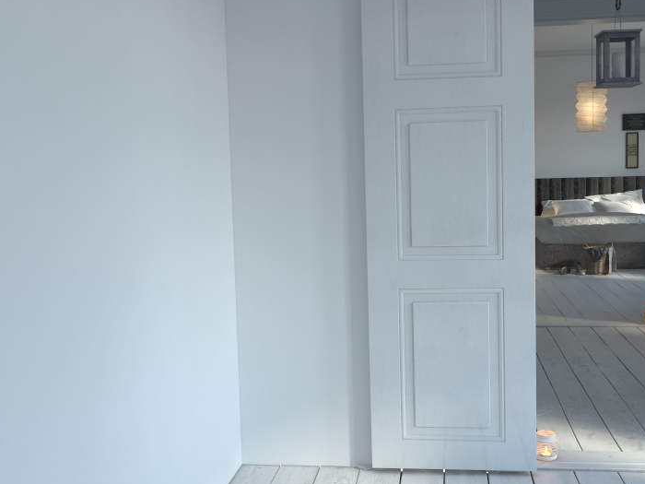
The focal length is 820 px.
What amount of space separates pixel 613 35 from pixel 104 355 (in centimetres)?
375

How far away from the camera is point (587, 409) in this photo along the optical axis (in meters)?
4.14

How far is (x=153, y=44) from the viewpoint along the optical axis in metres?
2.55

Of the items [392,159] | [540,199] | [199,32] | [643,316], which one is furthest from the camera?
[540,199]

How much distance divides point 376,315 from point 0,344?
6.12 feet

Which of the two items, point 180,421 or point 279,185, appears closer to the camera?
point 180,421

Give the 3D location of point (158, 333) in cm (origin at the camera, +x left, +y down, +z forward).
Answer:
(51, 28, 257)

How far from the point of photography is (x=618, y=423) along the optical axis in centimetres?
389

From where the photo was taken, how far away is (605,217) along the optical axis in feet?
31.4

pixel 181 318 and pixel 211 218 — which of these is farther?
pixel 211 218

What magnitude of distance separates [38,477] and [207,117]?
1.64 meters

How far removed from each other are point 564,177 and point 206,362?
9.42 meters

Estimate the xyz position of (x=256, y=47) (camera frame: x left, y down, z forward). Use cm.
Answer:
(27, -80, 337)

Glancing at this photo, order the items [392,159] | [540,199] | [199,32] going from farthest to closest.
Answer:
[540,199] → [392,159] → [199,32]

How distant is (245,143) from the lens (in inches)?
134

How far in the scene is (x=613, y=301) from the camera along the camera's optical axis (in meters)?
7.29

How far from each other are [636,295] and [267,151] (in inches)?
210

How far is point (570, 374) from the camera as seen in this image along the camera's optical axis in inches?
190

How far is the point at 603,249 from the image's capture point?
8957 millimetres

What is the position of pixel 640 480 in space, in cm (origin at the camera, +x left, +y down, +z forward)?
(-126, 94, 320)

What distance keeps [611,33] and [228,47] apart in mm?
2518

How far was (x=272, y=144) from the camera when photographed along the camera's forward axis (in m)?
3.39

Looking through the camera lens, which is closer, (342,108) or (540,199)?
(342,108)
